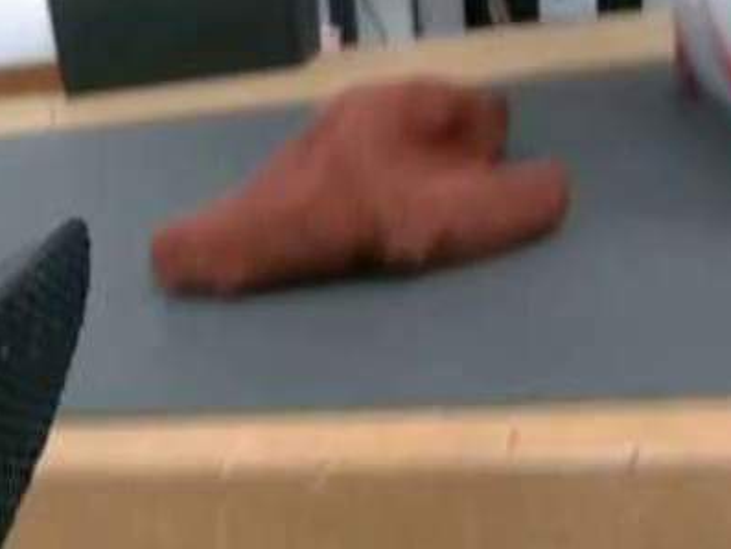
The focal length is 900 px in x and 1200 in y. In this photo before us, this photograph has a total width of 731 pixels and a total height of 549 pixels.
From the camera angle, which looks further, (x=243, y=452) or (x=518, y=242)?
(x=518, y=242)

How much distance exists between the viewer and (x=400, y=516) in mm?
221

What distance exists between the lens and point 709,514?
0.205m

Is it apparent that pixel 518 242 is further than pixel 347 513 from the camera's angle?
Yes

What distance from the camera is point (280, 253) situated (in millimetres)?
314

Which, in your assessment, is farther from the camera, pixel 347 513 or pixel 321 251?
pixel 321 251

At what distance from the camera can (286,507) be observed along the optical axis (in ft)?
0.744

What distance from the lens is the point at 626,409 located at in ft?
0.732

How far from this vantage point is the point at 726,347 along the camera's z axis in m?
0.242

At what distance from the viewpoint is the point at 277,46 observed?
81.5cm

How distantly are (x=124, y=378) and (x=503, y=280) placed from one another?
0.409 ft

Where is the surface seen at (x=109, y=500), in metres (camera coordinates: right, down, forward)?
(-0.066, 0.044, 0.237)

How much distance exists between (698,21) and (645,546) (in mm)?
278

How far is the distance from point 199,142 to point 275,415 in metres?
0.356

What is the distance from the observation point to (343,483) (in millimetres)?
222

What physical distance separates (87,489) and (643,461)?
14.1 centimetres

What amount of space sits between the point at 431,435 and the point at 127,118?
530 millimetres

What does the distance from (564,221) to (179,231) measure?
0.145 metres

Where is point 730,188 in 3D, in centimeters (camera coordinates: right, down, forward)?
(14.5, -2.5, 35.1)

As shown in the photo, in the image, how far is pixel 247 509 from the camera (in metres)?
0.229

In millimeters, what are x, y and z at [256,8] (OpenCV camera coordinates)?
(-97, -180, 806)
